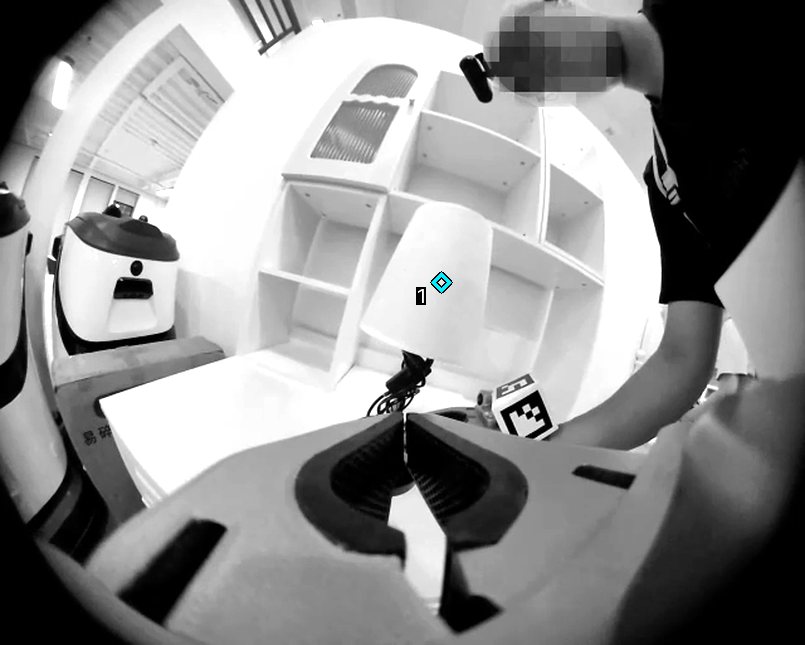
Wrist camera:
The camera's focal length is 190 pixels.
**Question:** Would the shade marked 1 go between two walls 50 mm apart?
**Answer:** No

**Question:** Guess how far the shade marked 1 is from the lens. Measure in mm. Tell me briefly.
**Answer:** The depth is 182 mm.

